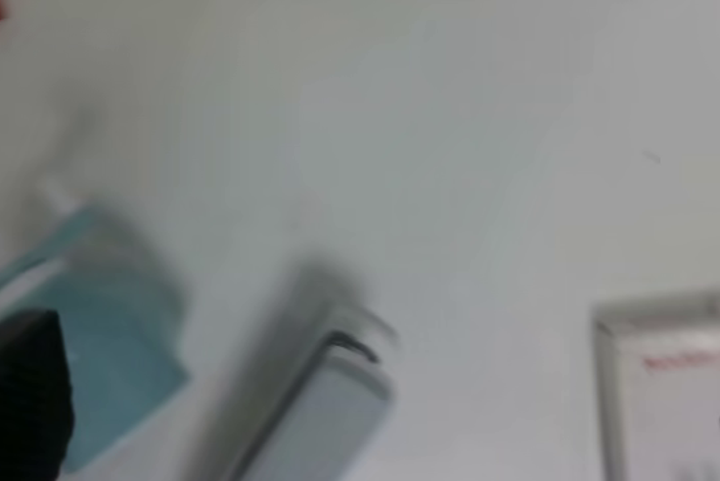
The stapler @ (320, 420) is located 237 mm from the end effector's fingertips.
